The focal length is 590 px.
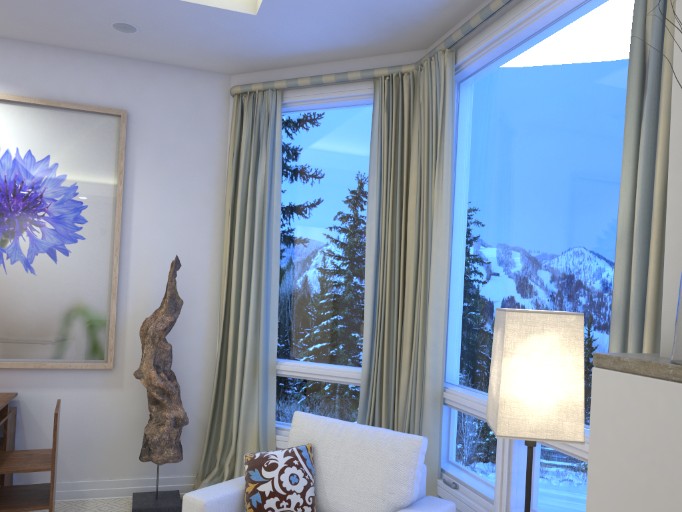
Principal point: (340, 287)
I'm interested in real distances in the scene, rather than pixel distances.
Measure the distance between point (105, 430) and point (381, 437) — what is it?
1861 millimetres

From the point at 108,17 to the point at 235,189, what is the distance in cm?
107

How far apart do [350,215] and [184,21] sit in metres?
1.27

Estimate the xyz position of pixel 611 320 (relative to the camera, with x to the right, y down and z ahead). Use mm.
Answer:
(745, 90, 1623)

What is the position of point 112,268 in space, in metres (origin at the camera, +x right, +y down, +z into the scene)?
(-1.28, -0.11, 3.32)

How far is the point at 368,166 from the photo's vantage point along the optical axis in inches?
127

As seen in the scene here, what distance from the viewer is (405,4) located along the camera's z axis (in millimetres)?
2581

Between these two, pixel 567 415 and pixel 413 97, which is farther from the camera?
pixel 413 97

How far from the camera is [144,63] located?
339cm

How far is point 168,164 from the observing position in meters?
3.44

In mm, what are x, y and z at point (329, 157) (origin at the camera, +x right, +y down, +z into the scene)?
(-66, -739, 3339)

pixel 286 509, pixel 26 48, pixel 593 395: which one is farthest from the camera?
pixel 26 48

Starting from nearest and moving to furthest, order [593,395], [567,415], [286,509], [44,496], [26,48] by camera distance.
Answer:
1. [593,395]
2. [567,415]
3. [286,509]
4. [44,496]
5. [26,48]

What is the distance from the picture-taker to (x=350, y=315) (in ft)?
10.7

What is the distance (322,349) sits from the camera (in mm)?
3320

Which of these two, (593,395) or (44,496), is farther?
(44,496)

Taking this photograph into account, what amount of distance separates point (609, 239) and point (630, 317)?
1.33ft

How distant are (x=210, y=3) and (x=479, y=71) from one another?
49.9 inches

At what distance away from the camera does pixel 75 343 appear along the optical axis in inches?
129

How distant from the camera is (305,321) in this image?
11.1 feet

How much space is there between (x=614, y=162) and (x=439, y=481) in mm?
1544

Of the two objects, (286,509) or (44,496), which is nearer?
(286,509)

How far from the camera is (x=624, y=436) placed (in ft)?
3.45
